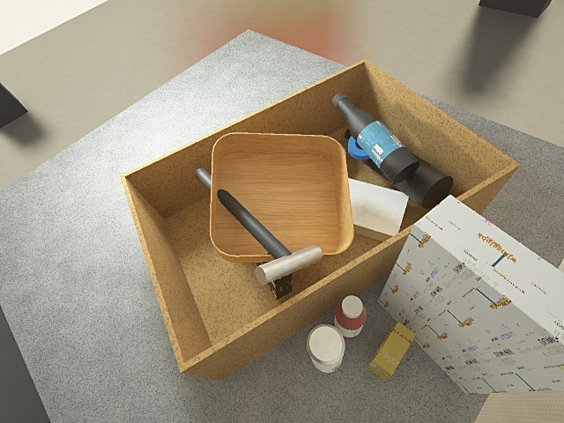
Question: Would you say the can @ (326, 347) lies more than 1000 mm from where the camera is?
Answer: Nope.

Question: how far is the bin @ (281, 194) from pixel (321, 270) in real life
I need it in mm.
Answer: Around 177 mm.

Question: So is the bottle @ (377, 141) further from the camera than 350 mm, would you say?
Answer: Yep.

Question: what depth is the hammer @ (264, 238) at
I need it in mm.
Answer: Around 467 mm.

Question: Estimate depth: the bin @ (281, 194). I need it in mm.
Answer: Around 575 mm.

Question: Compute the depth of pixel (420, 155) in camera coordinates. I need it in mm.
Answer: Around 672 mm.

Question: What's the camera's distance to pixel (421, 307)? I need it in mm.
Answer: Around 418 mm.

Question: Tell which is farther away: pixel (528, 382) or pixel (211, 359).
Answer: Pixel (211, 359).

